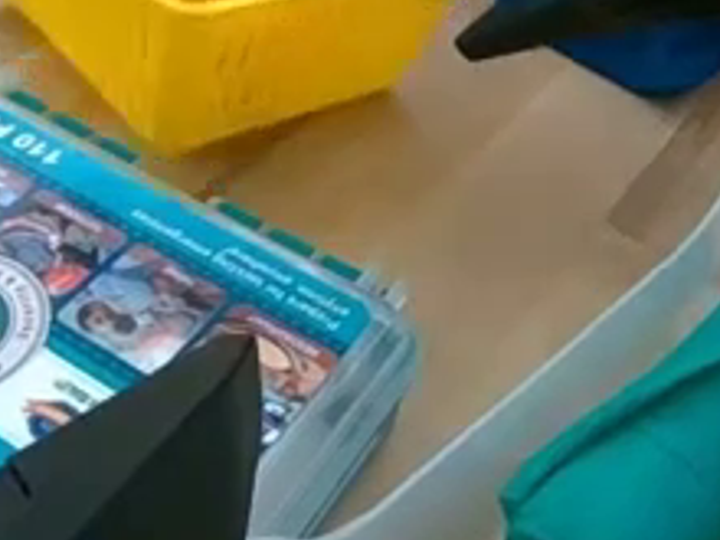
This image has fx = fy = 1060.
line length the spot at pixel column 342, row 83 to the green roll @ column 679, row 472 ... 0.15 metres
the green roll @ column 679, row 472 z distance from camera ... 0.20 metres
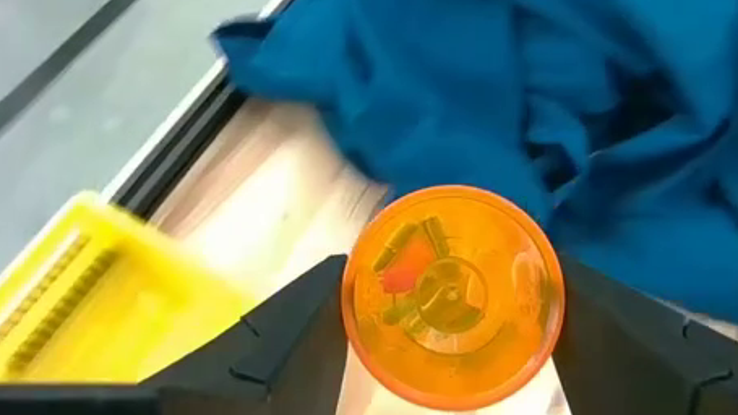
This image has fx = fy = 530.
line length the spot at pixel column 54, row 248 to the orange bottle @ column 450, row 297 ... 0.28 metres
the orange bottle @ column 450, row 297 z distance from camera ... 0.09 metres
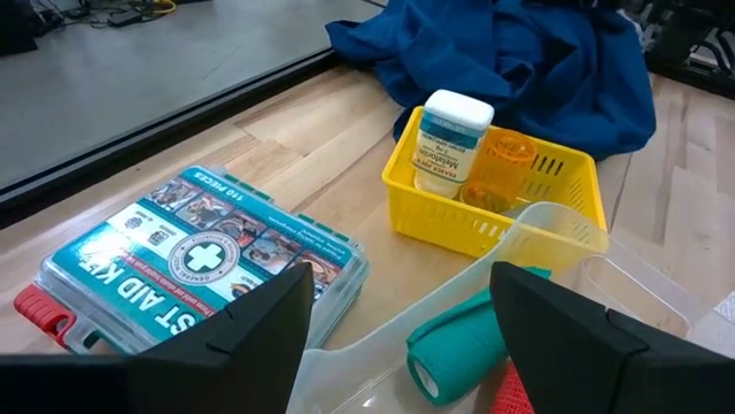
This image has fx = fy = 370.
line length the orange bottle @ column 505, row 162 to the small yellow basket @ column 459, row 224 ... 0.07 metres
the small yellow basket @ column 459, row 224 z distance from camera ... 0.26 metres
